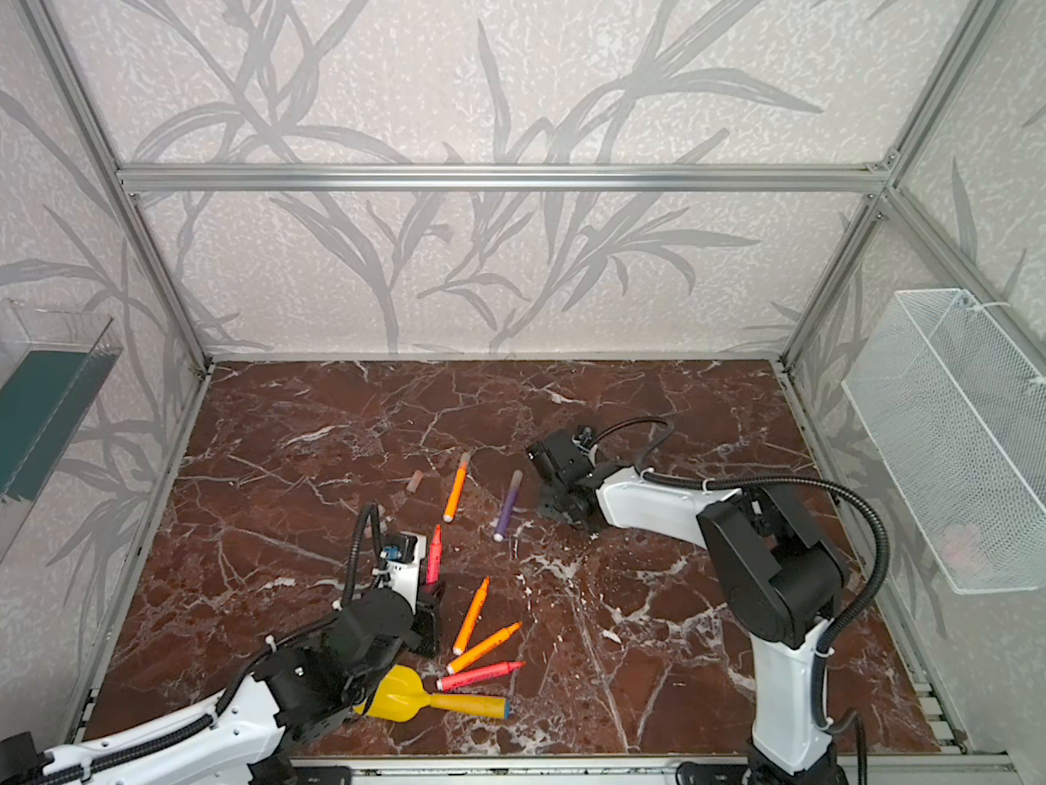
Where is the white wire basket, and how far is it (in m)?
(987, 504), 0.785 m
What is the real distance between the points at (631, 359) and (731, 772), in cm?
72.4
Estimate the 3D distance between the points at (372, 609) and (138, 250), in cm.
77.6
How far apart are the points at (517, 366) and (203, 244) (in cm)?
61.2
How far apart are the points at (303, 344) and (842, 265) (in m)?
1.009
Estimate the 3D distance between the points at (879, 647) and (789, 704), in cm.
39.3
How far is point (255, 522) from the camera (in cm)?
100.6
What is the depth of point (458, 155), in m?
0.962
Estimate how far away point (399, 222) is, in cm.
105.5
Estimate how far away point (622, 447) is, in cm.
110.8
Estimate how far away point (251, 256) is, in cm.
109.7
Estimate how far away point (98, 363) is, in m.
0.744
